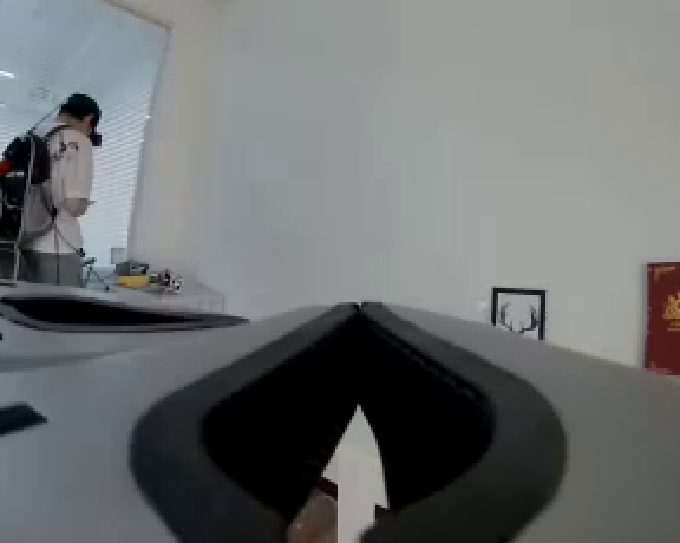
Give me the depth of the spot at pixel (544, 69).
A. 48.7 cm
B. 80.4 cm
B
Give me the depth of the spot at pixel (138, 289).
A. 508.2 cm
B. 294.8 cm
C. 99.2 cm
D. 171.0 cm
D
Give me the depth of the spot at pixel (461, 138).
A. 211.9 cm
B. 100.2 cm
B
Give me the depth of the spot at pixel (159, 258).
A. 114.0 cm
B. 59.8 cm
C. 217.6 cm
C
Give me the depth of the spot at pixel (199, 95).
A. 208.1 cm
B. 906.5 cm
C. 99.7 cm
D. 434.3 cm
A
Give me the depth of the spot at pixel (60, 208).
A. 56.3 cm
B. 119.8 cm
B
